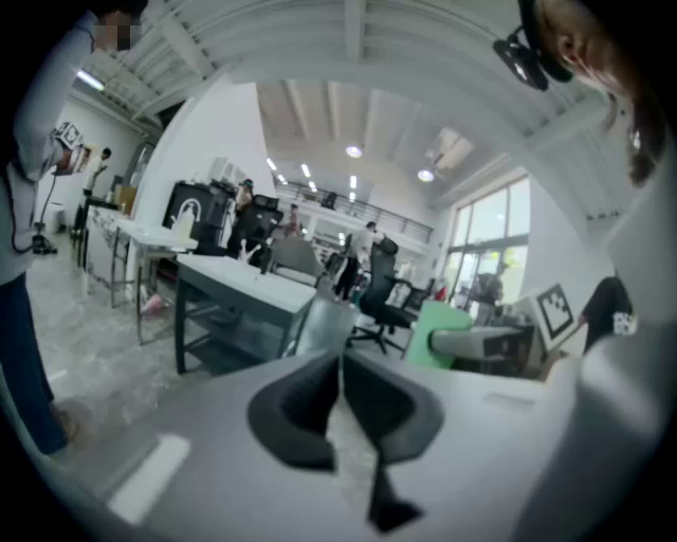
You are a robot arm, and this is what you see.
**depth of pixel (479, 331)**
roughly 0.4 feet

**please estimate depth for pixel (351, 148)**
roughly 16.1 feet

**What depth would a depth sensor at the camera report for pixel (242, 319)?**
roughly 3.1 feet

